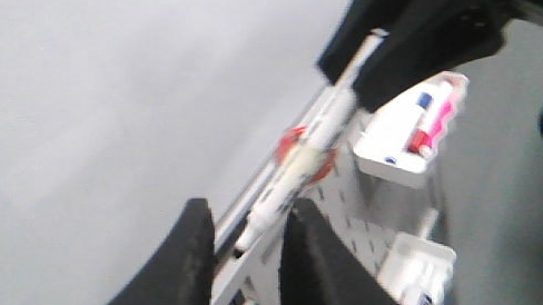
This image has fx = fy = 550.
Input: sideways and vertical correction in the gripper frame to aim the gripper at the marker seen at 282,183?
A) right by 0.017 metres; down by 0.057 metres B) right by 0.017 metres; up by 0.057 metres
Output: A)
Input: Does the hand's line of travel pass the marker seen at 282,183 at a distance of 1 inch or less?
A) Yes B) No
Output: B)
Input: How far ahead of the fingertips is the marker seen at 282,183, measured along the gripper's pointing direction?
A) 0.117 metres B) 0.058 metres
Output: A)
